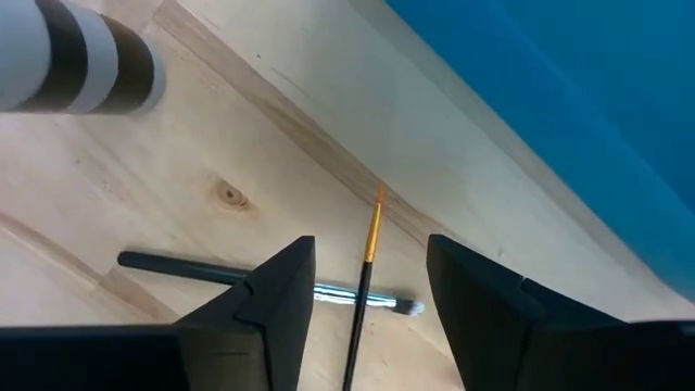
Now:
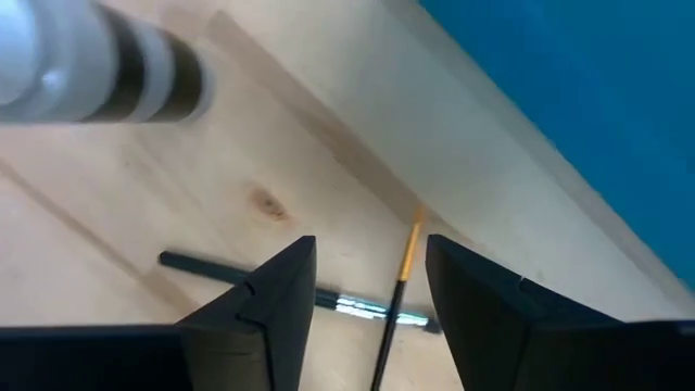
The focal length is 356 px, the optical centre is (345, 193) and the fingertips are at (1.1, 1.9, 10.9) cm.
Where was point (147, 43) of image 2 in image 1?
[85, 27]
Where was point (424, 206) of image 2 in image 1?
[385, 187]
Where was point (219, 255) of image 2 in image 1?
[183, 251]
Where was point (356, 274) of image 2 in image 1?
[324, 259]
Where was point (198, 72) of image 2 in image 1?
[148, 61]
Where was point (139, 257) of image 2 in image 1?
[95, 259]
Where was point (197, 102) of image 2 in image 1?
[149, 93]
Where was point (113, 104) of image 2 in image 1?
[49, 91]
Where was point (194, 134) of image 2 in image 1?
[149, 127]
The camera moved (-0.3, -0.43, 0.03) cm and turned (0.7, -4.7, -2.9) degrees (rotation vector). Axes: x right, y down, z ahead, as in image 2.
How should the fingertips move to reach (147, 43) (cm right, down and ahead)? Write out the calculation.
In image 1: (85, 27)
Lens distortion: small, but the point shifts too little to triangulate reliably
Depth by eye ~ 10.3 cm
Right of the camera = (x - centre x) * depth / focal length = (147 - 345) * 10.3 / 356 = -5.7 cm
Down from the camera = (y - centre y) * depth / focal length = (43 - 193) * 10.3 / 356 = -4.3 cm
Offset = (right, down, depth) - fingertips = (-5.7, -4.3, 10.3) - (1.1, 1.9, 10.9) = (-6.8, -6.2, -0.6) cm
Is that point where the fingertips would close? no
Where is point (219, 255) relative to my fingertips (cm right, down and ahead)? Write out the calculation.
In image 1: (183, 251)
Lens distortion: small
With the camera's turn undone = (183, 251) rotated by (-0.7, 4.7, 2.9) degrees = (214, 246)
Parallax in y = 246 - 255 = -9 px, too small to triangulate
Depth by eye ~ 16.2 cm
Right of the camera = (x - centre x) * depth / focal length = (219 - 345) * 16.2 / 356 = -5.7 cm
Down from the camera = (y - centre y) * depth / focal length = (255 - 193) * 16.2 / 356 = 2.8 cm
Offset = (right, down, depth) - fingertips = (-5.7, 2.8, 16.2) - (1.1, 1.9, 10.9) = (-6.8, 0.9, 5.3) cm
Is that point where the fingertips would close? no
